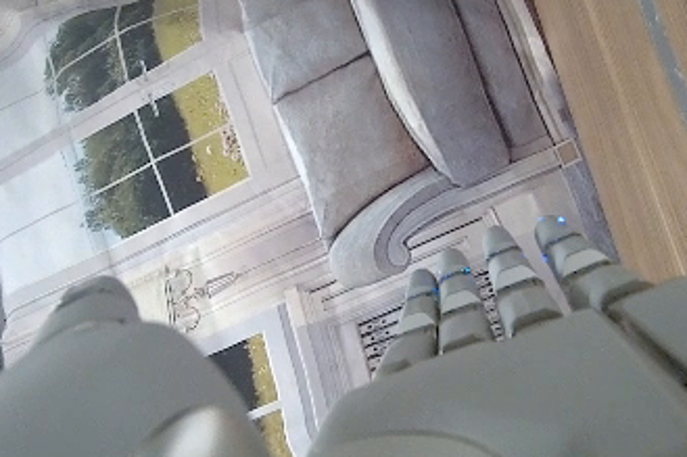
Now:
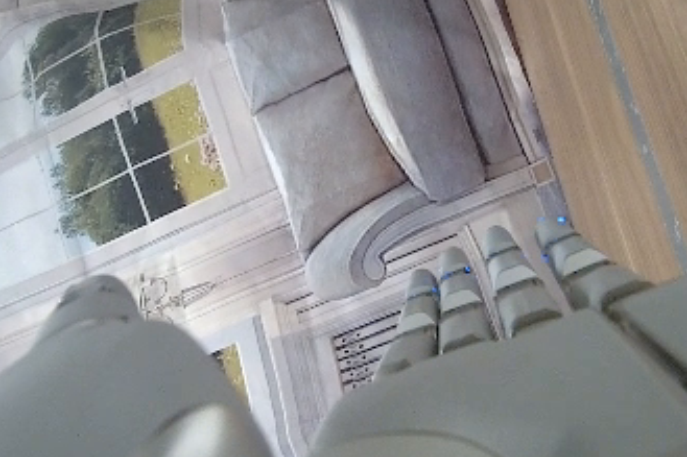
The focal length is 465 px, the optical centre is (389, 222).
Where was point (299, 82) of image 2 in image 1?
[319, 69]
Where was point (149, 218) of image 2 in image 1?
[172, 210]
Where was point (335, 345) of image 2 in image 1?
[360, 332]
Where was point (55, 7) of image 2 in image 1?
[74, 3]
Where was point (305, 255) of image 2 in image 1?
[329, 243]
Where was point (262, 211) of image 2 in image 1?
[283, 201]
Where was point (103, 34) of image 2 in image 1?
[122, 28]
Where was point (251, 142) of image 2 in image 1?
[272, 132]
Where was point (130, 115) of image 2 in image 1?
[151, 108]
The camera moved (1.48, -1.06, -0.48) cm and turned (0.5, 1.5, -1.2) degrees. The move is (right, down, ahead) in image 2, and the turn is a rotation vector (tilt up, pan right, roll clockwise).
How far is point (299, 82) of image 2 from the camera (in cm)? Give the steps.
Match in image 1: (319, 69)
Lens distortion: small, but non-square pixels can throw off triangulation
Depth ≈ 63.1 cm
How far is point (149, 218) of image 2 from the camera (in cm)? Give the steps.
Match in image 1: (172, 210)
Lens distortion: small
Without the rotation = (172, 210) rotated by (-0.5, -1.5, 1.2) degrees = (157, 209)
Shift in y = 209 − 218 = -9 px, too small to triangulate
Depth ≈ 65.8 cm
